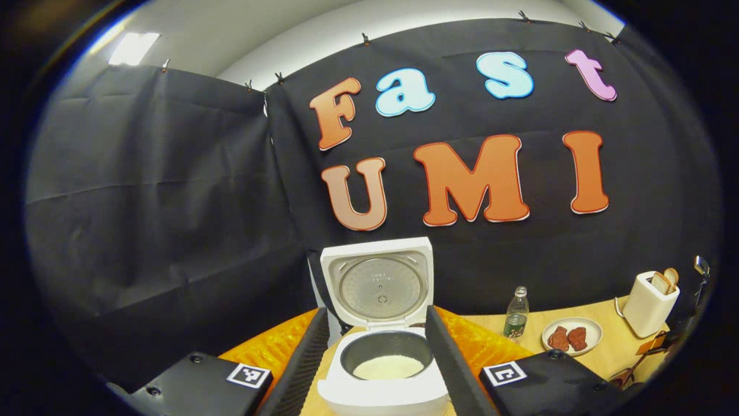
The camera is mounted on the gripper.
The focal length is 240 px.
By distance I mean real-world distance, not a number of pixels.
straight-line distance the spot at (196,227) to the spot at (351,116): 800 mm.
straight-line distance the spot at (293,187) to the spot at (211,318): 826 mm.
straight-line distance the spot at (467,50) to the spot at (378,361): 1176 mm.
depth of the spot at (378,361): 495 mm.
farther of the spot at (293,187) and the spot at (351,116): The spot at (293,187).
